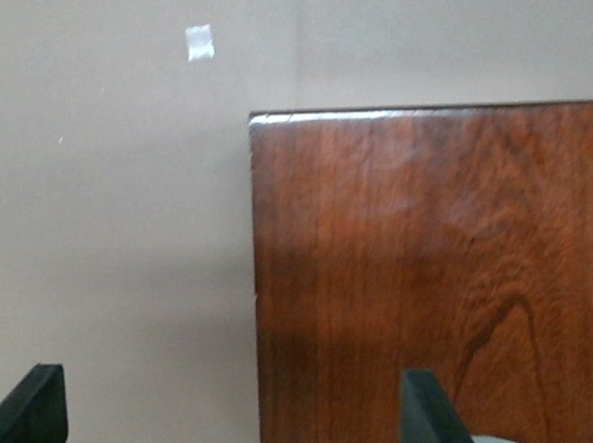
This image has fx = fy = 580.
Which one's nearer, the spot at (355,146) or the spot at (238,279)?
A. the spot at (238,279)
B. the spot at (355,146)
B.
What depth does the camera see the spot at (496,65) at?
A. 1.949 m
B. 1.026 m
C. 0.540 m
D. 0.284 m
C.
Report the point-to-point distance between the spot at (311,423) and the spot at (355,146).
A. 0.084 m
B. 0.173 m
B.
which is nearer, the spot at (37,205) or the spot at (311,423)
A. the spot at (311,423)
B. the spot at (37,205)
A.
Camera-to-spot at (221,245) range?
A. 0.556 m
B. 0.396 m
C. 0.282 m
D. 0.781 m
A.
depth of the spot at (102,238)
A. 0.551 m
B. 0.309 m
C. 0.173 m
A.
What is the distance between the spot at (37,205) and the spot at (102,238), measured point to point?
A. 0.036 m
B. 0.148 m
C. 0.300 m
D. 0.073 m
D.
